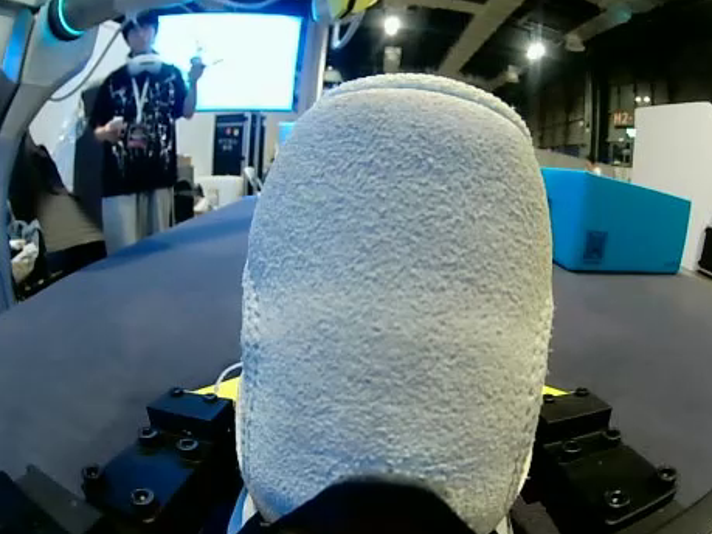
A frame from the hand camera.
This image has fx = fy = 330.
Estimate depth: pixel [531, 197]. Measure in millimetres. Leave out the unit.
60
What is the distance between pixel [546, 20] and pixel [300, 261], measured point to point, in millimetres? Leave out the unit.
6761
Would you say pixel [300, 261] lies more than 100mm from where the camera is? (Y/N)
N.
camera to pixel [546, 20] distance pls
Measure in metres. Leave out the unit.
3.880
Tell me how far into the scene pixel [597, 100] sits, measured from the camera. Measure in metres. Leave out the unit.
4.423
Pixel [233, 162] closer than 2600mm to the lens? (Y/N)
N.
